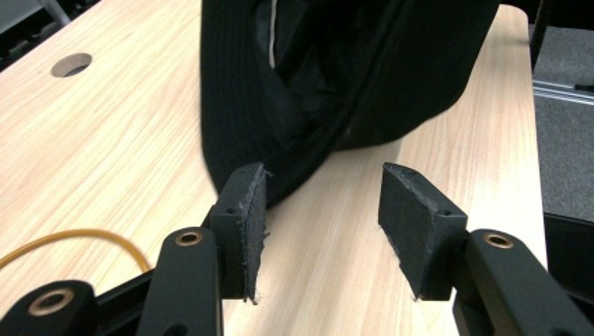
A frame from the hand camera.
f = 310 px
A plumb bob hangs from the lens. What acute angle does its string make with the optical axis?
roughly 35 deg

